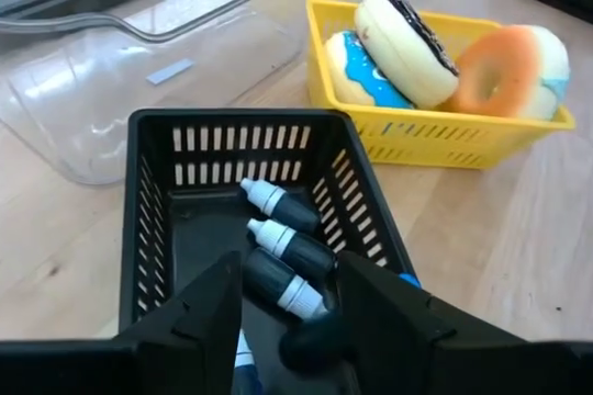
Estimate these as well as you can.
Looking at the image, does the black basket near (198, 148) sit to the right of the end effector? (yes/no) no
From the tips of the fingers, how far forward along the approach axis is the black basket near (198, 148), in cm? 8.9
